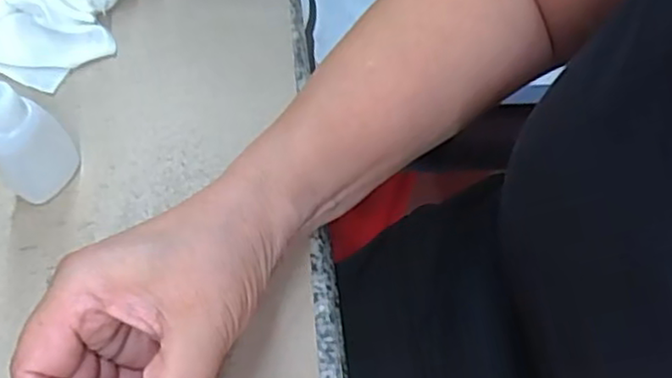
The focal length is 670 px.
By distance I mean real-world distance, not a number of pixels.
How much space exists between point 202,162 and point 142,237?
10.0 cm

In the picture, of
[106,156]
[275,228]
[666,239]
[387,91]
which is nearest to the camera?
[666,239]

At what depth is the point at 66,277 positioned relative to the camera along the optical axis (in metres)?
0.229

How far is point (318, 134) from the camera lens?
28.3cm

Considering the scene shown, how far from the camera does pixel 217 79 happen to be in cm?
36.0

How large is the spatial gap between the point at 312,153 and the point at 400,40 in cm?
6.6

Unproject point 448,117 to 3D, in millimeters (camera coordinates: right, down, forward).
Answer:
(52, -32, 315)

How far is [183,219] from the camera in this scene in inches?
9.78

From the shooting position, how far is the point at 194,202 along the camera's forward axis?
25.6 cm

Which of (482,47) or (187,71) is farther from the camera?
(187,71)

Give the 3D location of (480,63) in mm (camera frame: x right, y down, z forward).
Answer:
(65, -55, 313)

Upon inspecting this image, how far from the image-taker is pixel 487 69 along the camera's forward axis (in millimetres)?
315

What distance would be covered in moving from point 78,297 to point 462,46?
19.5 cm

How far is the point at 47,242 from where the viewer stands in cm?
30.7

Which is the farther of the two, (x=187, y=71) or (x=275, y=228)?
(x=187, y=71)

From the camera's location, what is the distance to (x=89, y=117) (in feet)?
1.124

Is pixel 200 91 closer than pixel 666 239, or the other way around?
pixel 666 239

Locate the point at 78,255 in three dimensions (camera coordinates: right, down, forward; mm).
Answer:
(-91, 24, 233)

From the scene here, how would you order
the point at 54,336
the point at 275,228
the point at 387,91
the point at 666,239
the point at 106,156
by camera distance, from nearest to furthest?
the point at 666,239 < the point at 54,336 < the point at 275,228 < the point at 387,91 < the point at 106,156

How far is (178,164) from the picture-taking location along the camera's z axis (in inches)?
13.07

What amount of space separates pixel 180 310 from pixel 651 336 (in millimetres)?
149

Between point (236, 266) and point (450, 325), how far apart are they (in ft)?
0.469

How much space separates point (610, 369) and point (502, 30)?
0.169 metres
